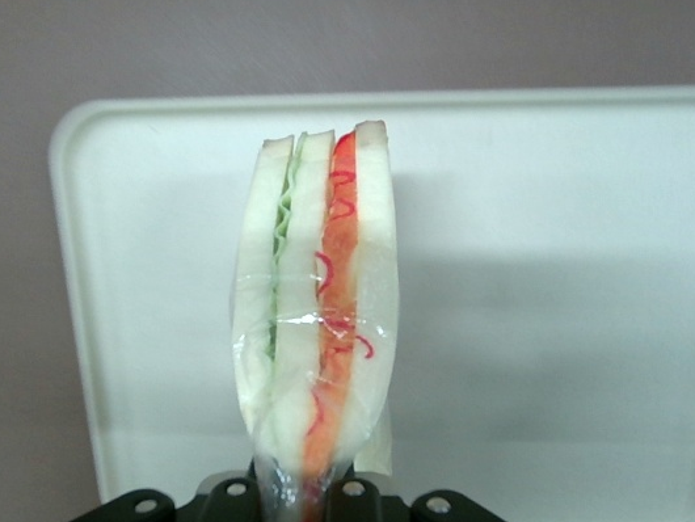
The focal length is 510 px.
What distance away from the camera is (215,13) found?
26.5 cm

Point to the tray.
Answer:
[581,294]

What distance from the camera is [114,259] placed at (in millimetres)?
291

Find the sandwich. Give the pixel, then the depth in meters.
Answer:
(315, 320), 0.137 meters

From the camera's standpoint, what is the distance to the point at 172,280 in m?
0.291

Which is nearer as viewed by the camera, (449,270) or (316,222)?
(316,222)

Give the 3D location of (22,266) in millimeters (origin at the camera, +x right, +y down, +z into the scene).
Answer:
(-190, 4, 296)

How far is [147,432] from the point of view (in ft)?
1.019

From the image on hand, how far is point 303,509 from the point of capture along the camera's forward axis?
0.120 meters

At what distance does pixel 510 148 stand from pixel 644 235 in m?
0.086

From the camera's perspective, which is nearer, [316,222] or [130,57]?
[316,222]

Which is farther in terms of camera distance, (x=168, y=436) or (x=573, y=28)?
(x=168, y=436)

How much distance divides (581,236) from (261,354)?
0.206 metres

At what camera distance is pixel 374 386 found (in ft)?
0.438

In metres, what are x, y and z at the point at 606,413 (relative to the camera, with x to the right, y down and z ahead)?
(0.151, 0.089, 0.291)

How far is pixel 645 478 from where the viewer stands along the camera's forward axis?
296mm

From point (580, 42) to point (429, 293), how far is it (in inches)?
5.79

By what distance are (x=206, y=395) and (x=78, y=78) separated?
0.190 m

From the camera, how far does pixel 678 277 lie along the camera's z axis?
10.79 inches
